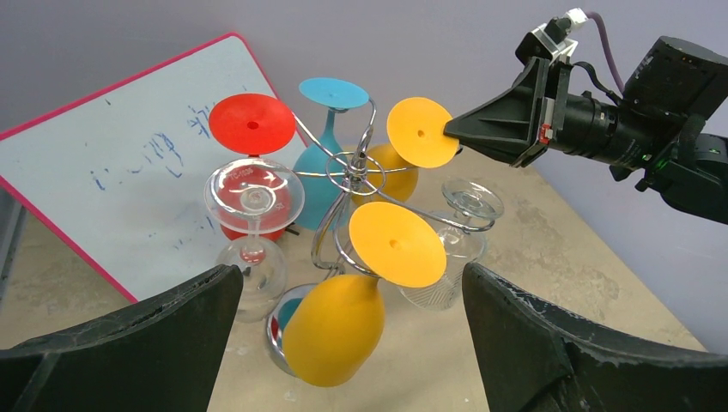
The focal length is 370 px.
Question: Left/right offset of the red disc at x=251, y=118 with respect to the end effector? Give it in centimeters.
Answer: left: 9.9 centimeters

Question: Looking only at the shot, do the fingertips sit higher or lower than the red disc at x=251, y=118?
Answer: lower

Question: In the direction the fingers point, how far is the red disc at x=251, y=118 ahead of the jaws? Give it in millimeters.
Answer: 203 millimeters

